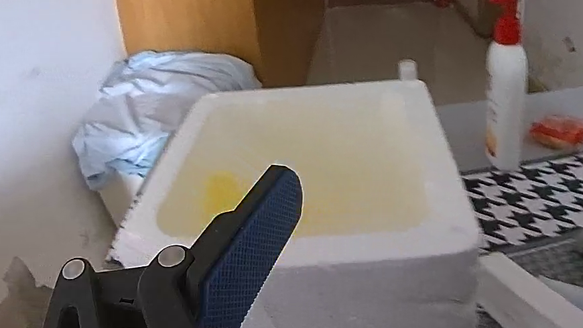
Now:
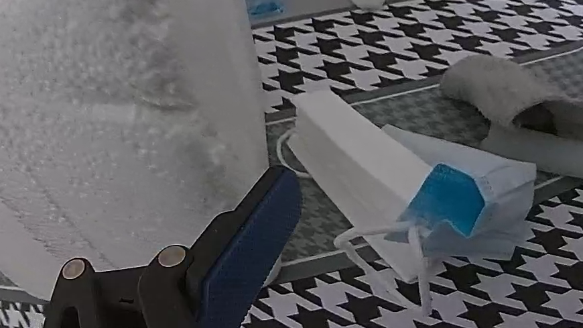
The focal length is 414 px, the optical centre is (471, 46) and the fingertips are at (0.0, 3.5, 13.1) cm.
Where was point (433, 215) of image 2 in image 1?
out of view
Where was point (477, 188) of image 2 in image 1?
out of view
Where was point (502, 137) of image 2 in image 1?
out of view
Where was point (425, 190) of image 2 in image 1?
out of view
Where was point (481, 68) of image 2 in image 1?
out of view
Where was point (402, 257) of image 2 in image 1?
out of view
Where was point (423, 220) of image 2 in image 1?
out of view
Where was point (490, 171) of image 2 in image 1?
out of view
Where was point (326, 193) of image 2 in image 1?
[498, 323]
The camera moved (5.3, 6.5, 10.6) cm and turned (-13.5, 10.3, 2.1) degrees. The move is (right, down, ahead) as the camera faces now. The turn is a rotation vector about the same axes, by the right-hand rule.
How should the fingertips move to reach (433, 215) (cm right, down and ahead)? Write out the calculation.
In image 1: out of view, so can't triangulate
Depth ≈ 12.2 cm
Right of the camera ≈ -1.2 cm
Down from the camera ≈ 5.3 cm
From the fingertips = (right, down, depth) - fingertips = (-1.2, 5.3, 12.2) - (0.0, 3.5, 13.1) = (-1.2, 1.8, -0.9) cm
Between the fingers? maybe
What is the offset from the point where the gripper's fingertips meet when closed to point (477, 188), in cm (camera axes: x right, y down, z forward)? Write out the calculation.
In image 1: out of view, so can't triangulate
Depth ≈ 12.1 cm
Right of the camera ≈ 0.2 cm
Down from the camera ≈ 4.3 cm
From the fingertips = (right, down, depth) - fingertips = (0.2, 4.3, 12.1) - (0.0, 3.5, 13.1) = (0.2, 0.8, -1.0) cm
Between the fingers? yes
